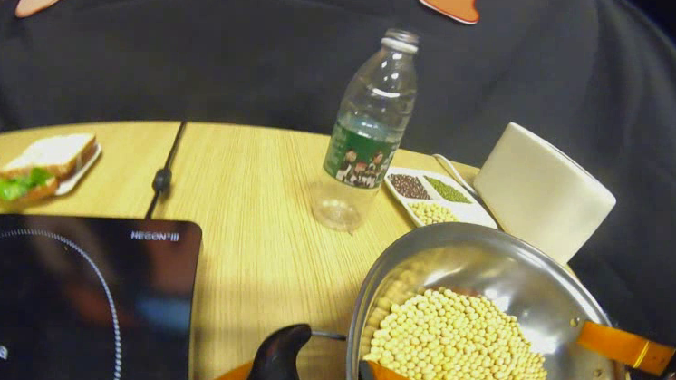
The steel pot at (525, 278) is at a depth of 23.1 centimetres.
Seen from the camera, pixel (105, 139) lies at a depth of 33.9 centimetres.
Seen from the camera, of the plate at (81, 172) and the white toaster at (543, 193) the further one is the white toaster.
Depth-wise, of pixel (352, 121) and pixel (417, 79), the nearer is pixel (352, 121).
